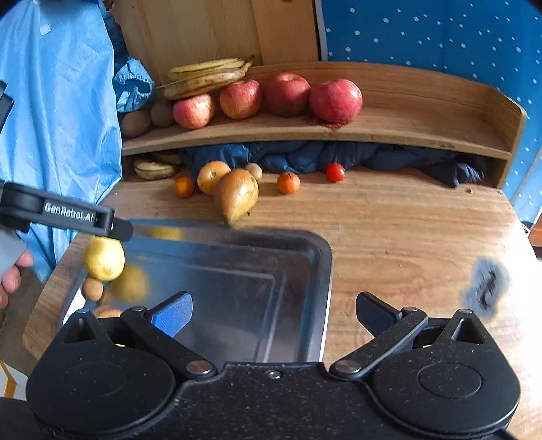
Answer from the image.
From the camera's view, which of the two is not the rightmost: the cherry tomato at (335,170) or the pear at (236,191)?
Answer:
The pear.
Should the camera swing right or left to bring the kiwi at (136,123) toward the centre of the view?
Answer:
Left.
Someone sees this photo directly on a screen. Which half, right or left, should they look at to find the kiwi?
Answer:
Left.
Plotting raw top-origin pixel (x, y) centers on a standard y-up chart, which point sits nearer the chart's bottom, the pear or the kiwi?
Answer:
The kiwi.
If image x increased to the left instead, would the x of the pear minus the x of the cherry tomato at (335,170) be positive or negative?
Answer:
Positive.
